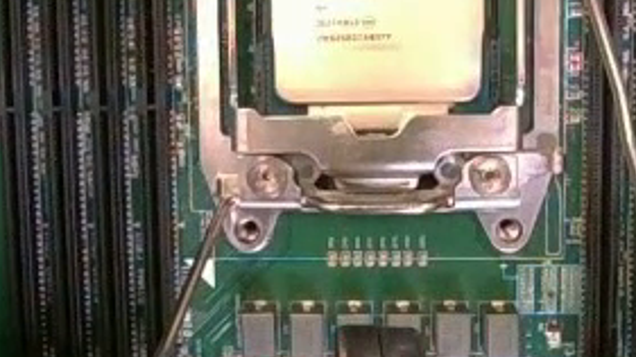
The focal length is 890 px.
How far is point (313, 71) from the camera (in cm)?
18.2
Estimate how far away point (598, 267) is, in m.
0.186
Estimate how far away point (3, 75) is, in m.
0.190
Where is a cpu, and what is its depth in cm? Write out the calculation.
Pixel: (376, 10)
Edge pixels: (270, 7), (483, 7)
Apparent span = 483 − 270 = 213 px
Physical span ≈ 4.3 cm
Depth = focal length × physical span / apparent span = 890 × 4.3 / 213 = 18.0 cm
